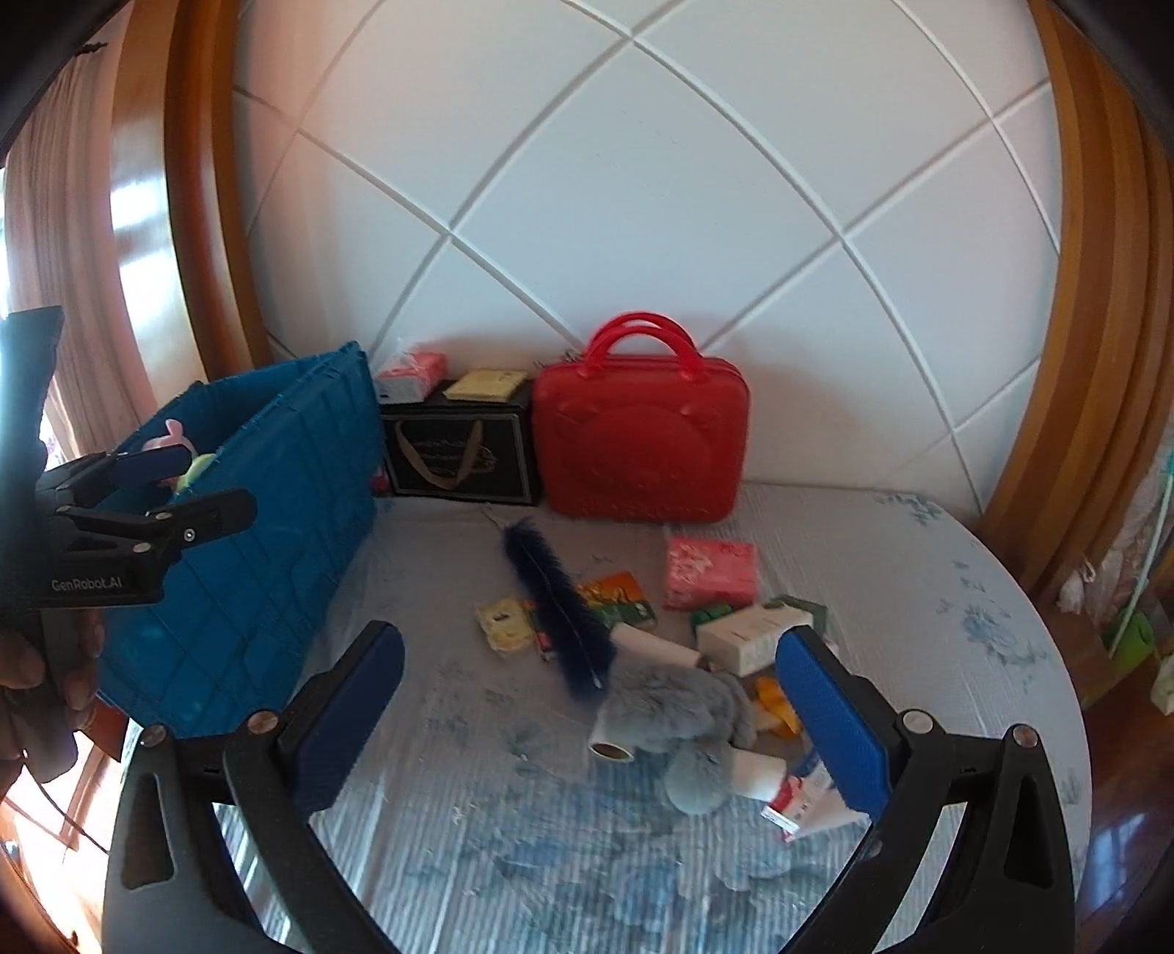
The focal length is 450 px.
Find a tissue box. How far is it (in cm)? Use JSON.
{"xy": [706, 571], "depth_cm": 54.1}
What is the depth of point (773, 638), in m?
0.43
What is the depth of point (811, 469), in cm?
75.0
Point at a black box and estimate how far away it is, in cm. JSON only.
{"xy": [446, 448], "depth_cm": 69.6}
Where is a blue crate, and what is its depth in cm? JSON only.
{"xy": [307, 478], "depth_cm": 46.1}
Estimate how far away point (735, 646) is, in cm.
41.7
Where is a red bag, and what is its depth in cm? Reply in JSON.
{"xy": [633, 435], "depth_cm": 58.2}
